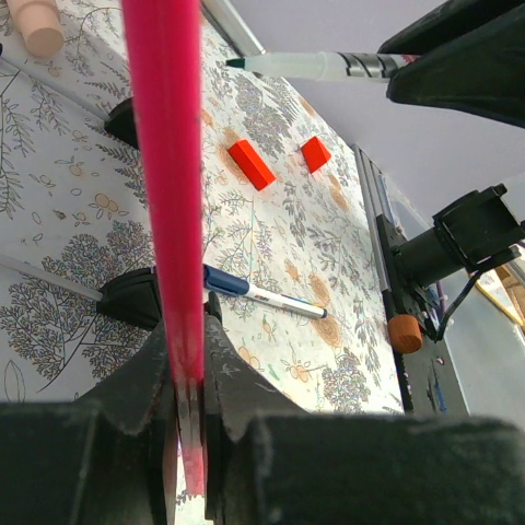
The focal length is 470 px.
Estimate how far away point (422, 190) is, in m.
0.89
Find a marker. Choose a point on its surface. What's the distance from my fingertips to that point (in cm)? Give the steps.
Where the fingertips would meet: at (189, 327), depth ≈ 14.9 cm
Marker: at (317, 66), depth ≈ 16.7 cm
Ahead = object depth - fingertip depth = 16.7 - 14.9 = 1.8 cm
Right of the fingertips ≈ 4.6 cm
Down from the fingertips ≈ -9.1 cm
Distance = √(ahead² + right² + down²) = √(1.8² + 4.6² + (-9.1)²) = 10.4 cm
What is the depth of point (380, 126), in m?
0.82
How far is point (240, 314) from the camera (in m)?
0.33
